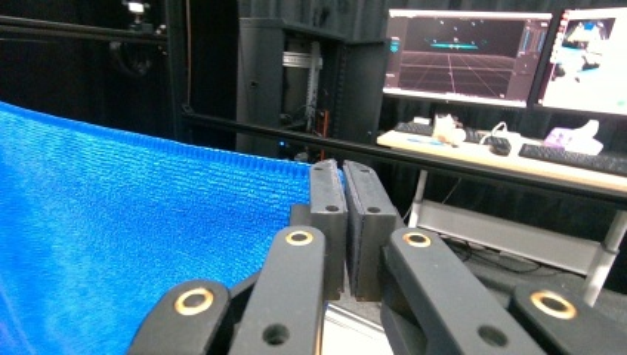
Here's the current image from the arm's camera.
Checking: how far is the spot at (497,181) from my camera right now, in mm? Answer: 896 mm
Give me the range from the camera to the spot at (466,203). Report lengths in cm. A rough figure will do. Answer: 184 cm
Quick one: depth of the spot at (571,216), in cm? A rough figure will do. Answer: 163 cm
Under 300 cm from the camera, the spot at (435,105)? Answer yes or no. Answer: yes
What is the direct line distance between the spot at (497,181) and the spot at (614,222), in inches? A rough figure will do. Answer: 29 in
